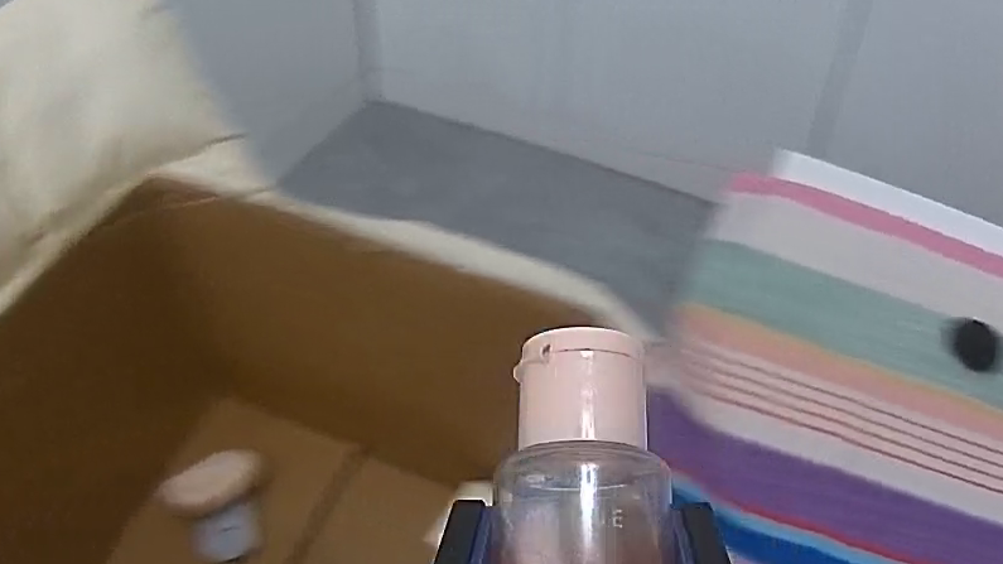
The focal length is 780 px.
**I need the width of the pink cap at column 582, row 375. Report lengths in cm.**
I'd estimate 2.1 cm.

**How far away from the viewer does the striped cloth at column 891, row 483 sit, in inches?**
It's roughly 20.2 in from the lens.

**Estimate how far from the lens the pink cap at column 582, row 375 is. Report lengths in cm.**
Somewhere near 13.2 cm.

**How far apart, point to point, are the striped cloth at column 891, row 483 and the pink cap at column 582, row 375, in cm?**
I'd say 45.7 cm.

